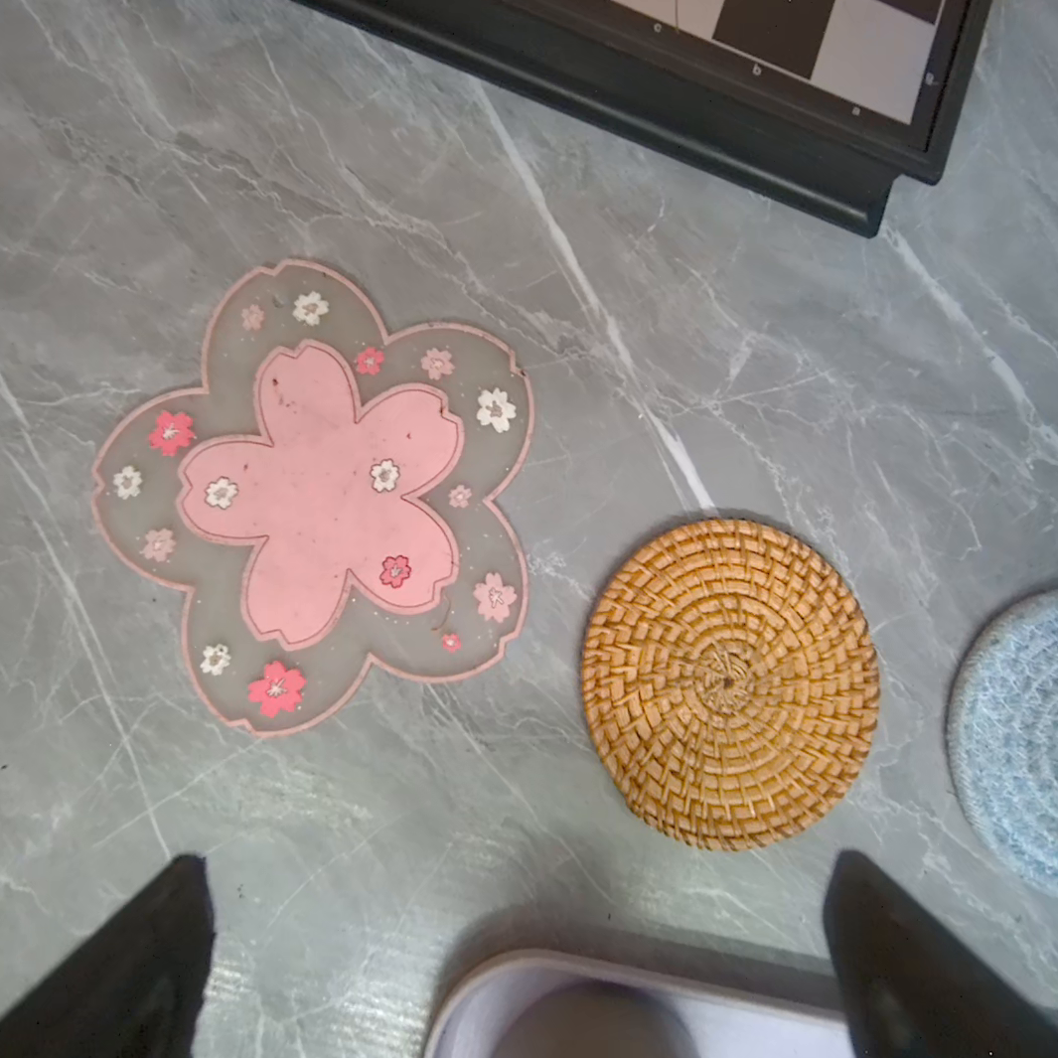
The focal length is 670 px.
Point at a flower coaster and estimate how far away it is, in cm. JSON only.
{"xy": [296, 488], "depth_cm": 23.6}
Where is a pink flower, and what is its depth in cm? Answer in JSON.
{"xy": [276, 690], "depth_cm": 22.9}
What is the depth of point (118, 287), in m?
0.239
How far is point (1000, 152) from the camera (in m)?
0.266
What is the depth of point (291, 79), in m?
0.249
